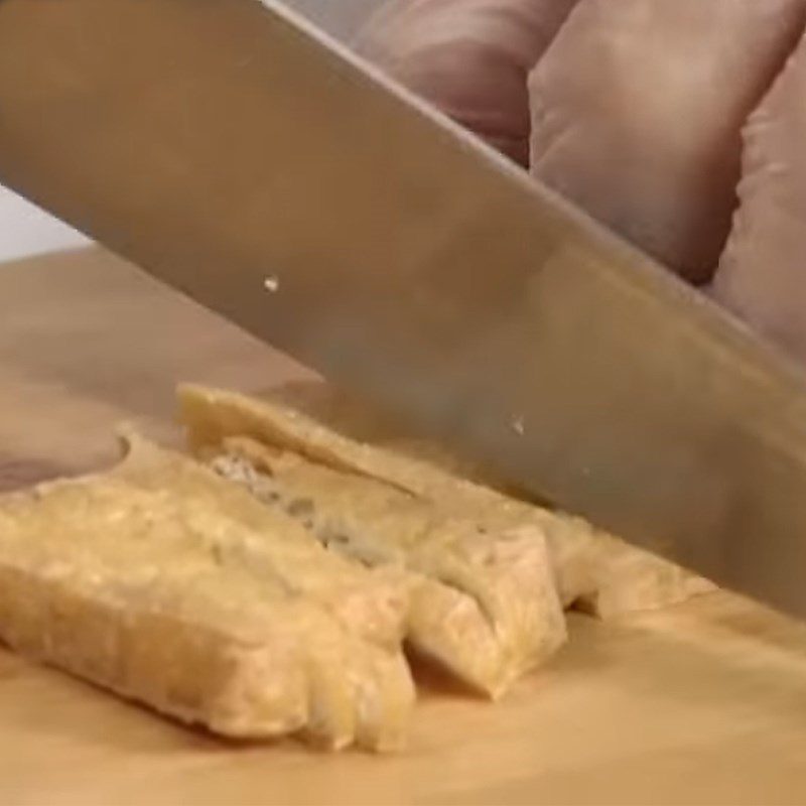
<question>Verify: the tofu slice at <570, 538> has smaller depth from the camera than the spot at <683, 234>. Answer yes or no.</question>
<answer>Yes.</answer>
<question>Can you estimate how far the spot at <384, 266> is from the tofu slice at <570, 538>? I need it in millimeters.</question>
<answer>51 millimeters</answer>
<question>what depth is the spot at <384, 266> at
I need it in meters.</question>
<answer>Its depth is about 0.276 meters.</answer>
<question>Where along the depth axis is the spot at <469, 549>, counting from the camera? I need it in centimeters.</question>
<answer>It's 31.0 centimeters away.</answer>
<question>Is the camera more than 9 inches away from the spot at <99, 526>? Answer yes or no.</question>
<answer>Yes.</answer>
